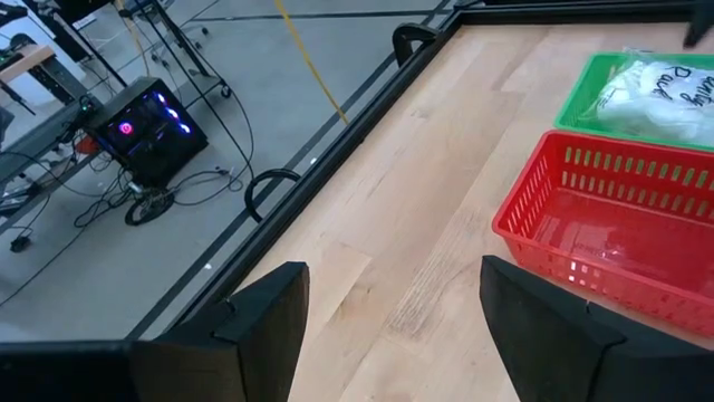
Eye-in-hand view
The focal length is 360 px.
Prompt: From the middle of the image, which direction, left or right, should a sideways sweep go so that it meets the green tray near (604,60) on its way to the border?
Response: Right.

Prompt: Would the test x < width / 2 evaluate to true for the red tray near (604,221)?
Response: No.

